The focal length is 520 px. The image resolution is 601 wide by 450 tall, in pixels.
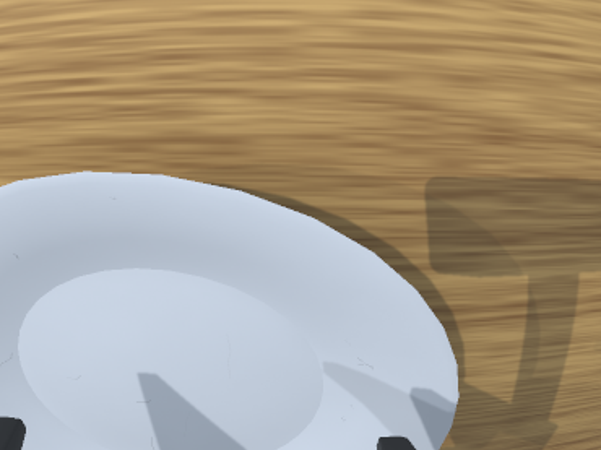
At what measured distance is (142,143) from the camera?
130 mm

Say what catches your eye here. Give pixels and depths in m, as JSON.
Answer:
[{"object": "plate", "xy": [171, 353], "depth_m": 0.169}]

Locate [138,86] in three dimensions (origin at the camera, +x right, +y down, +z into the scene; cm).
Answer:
(-4.0, -3.4, 12.2)

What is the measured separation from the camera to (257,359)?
0.171 meters

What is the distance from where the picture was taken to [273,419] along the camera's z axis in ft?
0.628

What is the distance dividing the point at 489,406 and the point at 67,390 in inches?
6.76

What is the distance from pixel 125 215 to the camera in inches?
4.81

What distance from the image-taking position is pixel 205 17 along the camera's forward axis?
4.46 inches

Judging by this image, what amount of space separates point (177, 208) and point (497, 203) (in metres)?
0.091

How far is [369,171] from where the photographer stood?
0.453ft

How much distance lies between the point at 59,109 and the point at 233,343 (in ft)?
0.299

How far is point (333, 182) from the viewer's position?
5.50 inches

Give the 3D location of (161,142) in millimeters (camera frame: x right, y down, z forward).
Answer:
(-36, -21, 130)

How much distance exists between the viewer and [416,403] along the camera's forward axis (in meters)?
0.166
